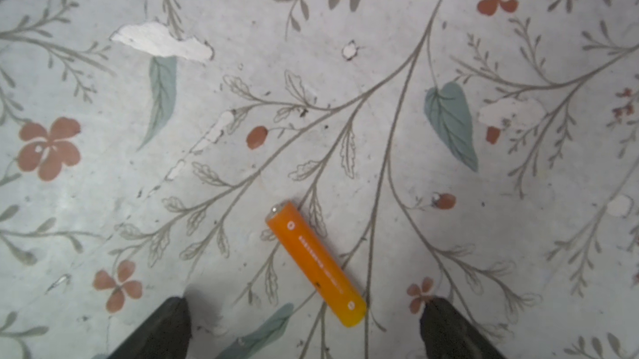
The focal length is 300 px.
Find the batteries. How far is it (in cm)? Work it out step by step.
Position in the image: (315, 264)
Endpoints: (304, 273), (331, 254)
Size in the image = √((331 - 304)² + (273 - 254)²) = 33 px
True size ≈ 1.0 cm
Depth = focal length × true size / size in the image = 300 × 1.0 / 33 = 9.1 cm
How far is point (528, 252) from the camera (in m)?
0.11
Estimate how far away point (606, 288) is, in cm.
11.9
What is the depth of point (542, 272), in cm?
11.5
